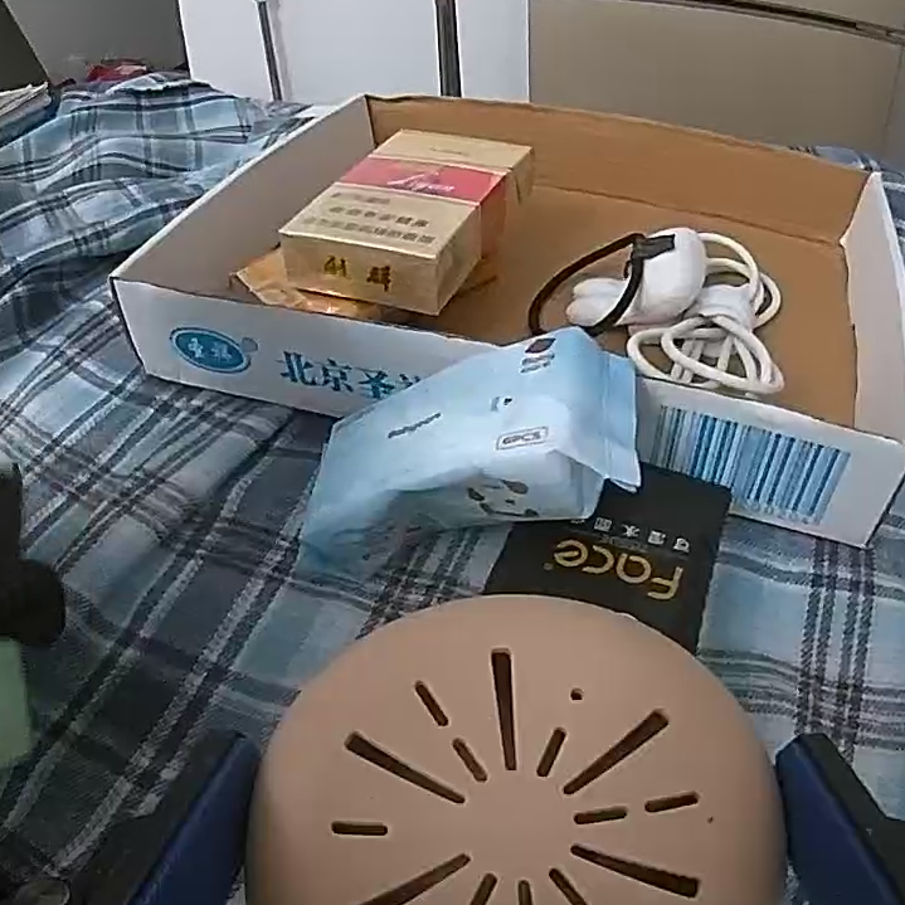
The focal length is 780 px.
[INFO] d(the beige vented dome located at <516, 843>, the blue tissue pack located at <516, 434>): 8.1 cm.
